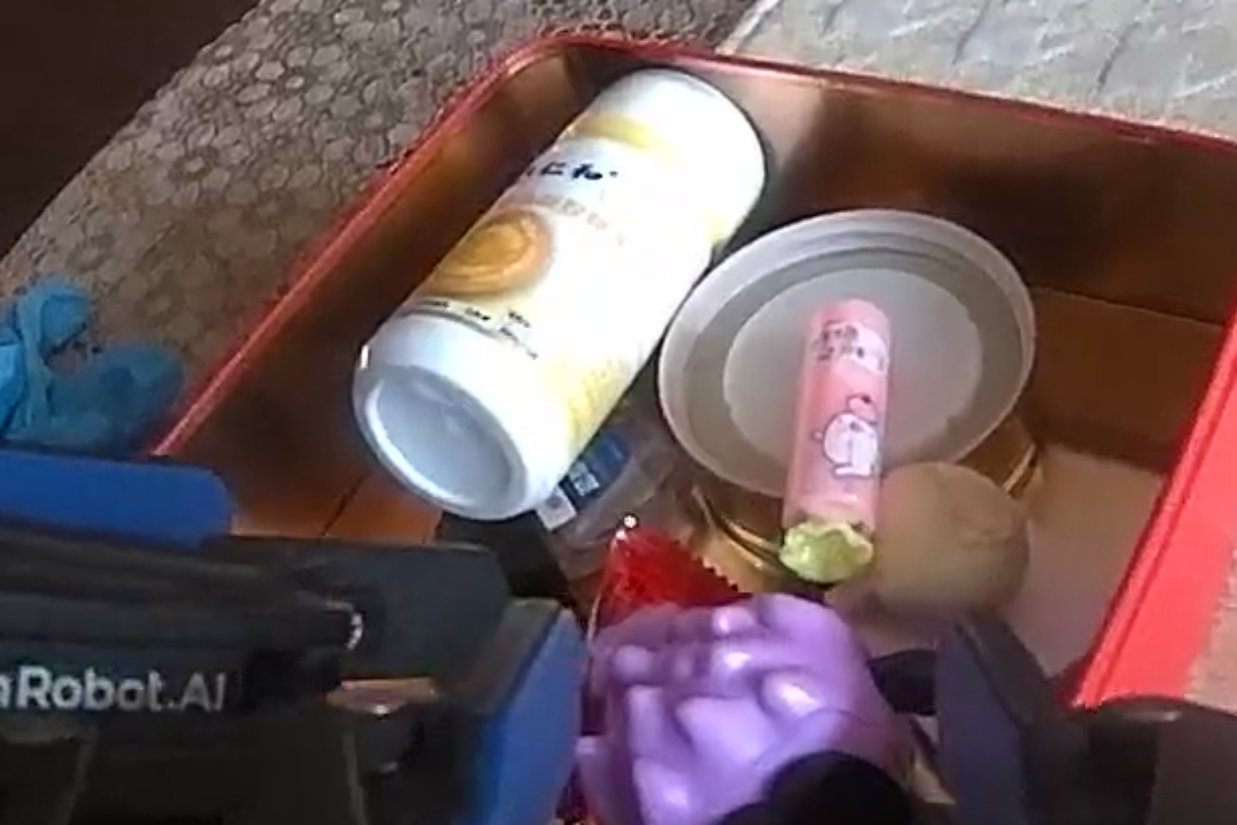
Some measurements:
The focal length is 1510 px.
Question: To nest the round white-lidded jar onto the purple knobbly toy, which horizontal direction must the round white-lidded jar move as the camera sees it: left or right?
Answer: right

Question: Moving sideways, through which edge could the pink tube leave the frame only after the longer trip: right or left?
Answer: left

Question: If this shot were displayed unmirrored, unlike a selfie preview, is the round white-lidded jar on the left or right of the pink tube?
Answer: left

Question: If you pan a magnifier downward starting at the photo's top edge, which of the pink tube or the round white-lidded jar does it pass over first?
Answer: the round white-lidded jar

